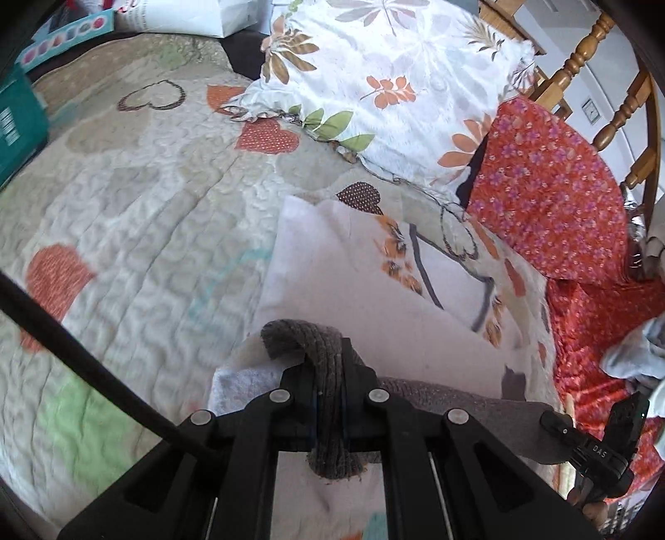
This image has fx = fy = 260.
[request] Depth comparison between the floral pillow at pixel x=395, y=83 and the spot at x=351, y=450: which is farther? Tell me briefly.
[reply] Farther: the floral pillow at pixel x=395, y=83
